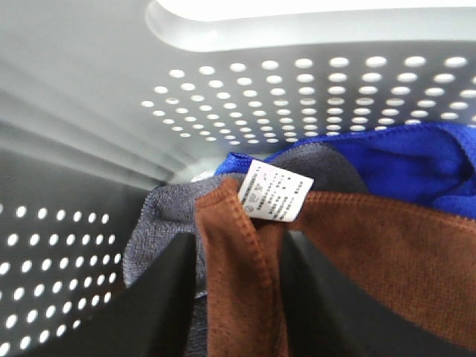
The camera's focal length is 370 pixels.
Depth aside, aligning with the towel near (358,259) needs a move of 1.8 inches to the right and 0.4 inches down.
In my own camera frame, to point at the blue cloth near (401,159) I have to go up.
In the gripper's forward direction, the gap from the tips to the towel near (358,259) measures 0.5 inches.
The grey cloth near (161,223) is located 2.8 inches from the end effector's fingertips.
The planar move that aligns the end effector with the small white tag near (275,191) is 0.6 inches to the right and 0.3 inches up.
